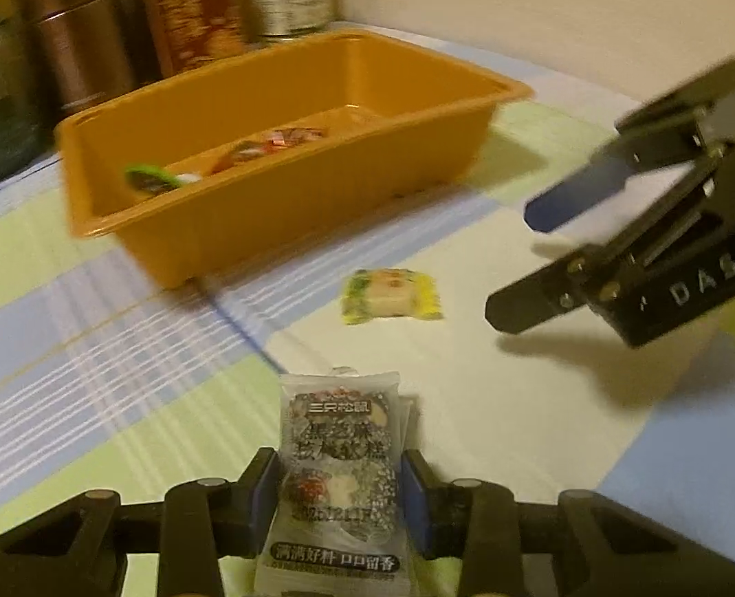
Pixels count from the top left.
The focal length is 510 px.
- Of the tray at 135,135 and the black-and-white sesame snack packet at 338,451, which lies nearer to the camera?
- The black-and-white sesame snack packet is closest.
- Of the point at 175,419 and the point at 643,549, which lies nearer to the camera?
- The point at 643,549 is closest.
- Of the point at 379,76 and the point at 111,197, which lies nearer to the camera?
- The point at 111,197 is closest.
